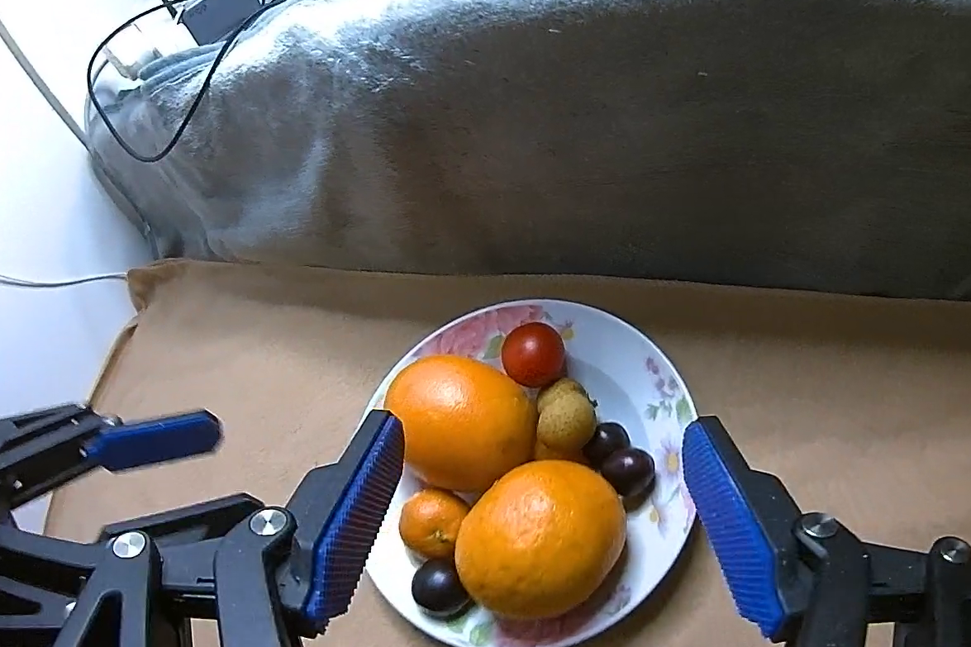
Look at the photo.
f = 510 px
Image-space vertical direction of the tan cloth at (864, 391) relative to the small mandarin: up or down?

up

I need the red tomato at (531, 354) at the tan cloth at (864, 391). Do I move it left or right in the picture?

right

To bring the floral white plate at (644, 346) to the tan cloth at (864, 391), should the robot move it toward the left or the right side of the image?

right

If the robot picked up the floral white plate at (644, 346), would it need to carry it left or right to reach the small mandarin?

left

